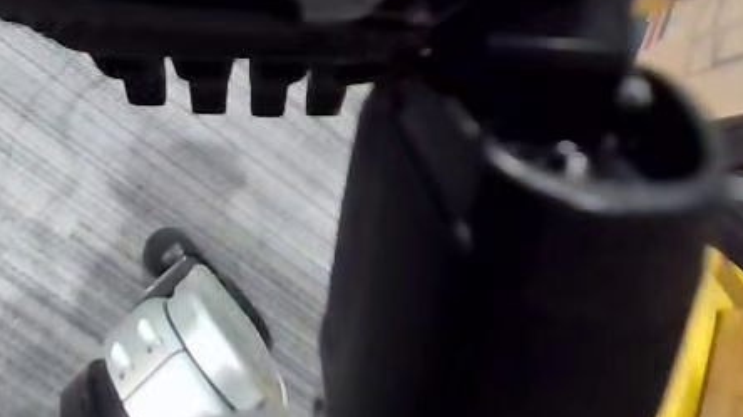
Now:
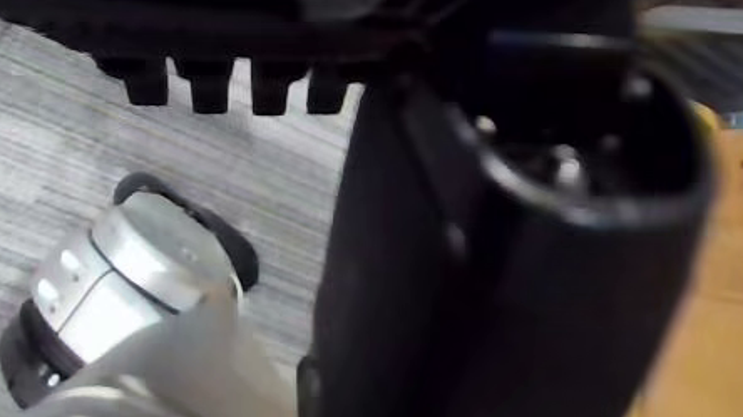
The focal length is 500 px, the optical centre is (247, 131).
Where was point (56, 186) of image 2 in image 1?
[91, 225]
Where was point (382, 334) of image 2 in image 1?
on the gripper
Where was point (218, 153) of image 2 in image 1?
[253, 222]
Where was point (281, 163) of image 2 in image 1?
[313, 244]
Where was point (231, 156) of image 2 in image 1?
[266, 228]
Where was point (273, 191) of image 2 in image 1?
[300, 271]
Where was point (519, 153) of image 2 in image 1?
on the gripper
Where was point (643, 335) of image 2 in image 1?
on the gripper
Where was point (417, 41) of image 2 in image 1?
on the gripper
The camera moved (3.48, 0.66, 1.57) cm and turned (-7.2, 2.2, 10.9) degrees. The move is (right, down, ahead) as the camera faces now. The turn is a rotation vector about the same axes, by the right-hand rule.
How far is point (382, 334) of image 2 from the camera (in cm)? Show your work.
Same point in image 1: it moves with the camera, so can't triangulate
Depth ≈ 6.6 cm
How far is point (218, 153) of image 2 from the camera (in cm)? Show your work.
Same point in image 1: (253, 222)
Lens distortion: small
With the camera's turn undone = (253, 222) rotated by (7.2, -2.2, -10.9) degrees = (245, 158)
Shift in x = 245 - 218 = 27 px
Pixels from centre = 245 - 247 = -2 px
Depth = (focal length * move right - pixels from centre * move ahead) / shift = (500 * 3.48 - (-2) * 1.57) / 27 = (1740 - (-3.14)) / 27 = 1743.14 / 27 = 64.6 cm
